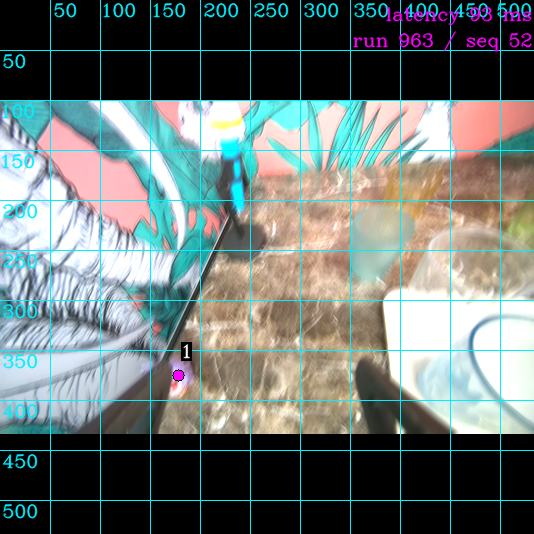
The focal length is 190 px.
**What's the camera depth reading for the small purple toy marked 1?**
Close to 29.3 centimetres.

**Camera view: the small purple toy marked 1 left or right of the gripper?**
Pretty sure it's left.

